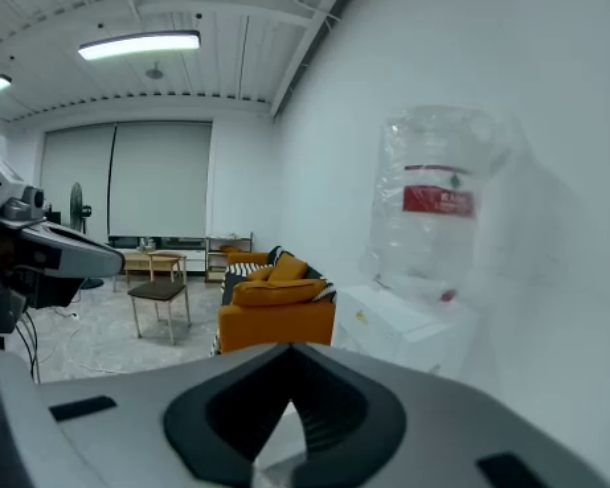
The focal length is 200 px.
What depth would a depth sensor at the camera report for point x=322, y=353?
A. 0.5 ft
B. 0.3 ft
B. 0.3 ft

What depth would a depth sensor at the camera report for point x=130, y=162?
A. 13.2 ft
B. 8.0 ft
B. 8.0 ft

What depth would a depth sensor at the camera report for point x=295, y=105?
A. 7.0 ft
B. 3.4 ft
A. 7.0 ft

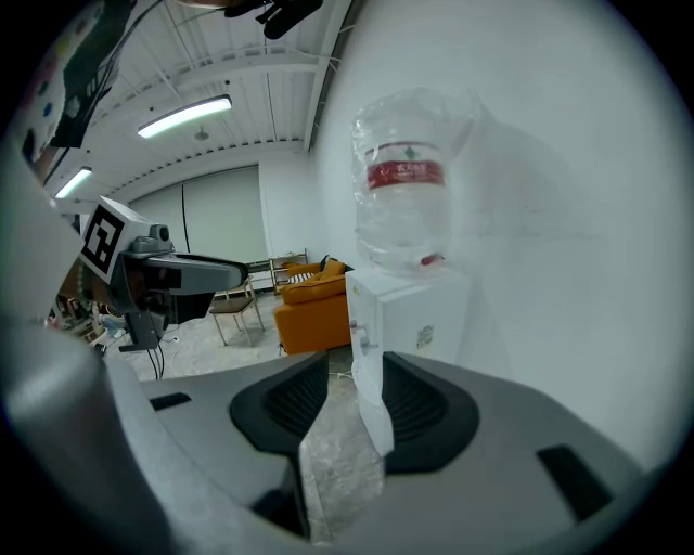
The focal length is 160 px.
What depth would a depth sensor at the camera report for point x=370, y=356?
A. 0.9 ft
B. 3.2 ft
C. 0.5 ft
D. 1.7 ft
D. 1.7 ft

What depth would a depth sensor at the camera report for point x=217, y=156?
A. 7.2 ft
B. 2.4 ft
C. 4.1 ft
A. 7.2 ft

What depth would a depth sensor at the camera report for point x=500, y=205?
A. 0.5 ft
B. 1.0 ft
B. 1.0 ft

